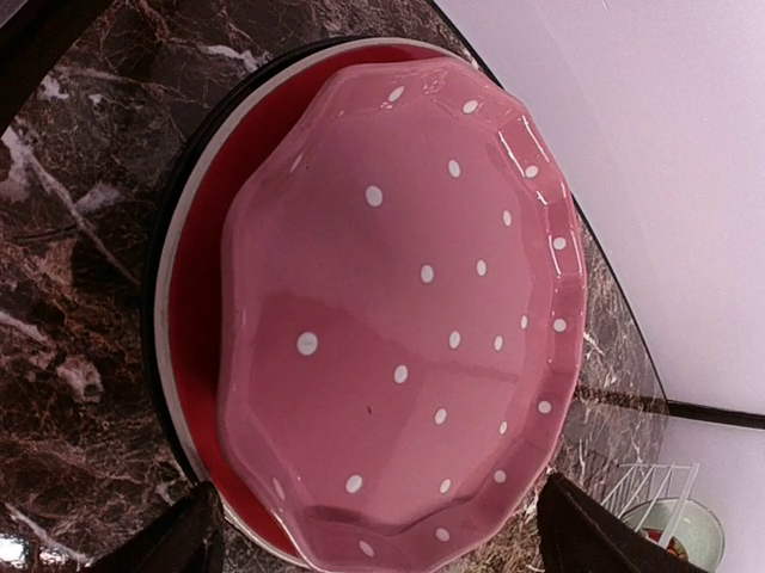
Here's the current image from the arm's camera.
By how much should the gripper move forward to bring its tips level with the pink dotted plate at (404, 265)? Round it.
0.06 m from the fingertips.
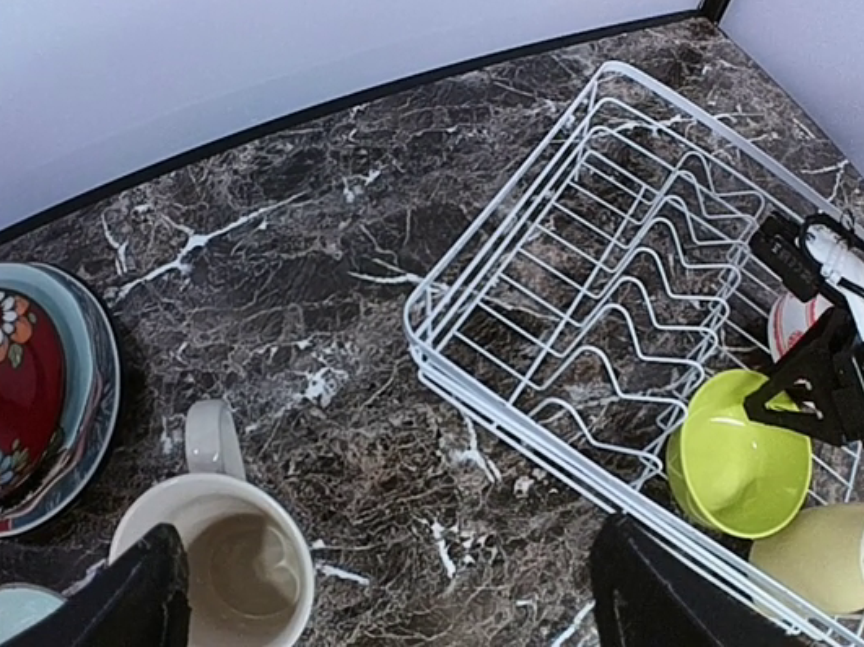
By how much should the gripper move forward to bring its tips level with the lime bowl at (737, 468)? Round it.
0.17 m from the fingertips.
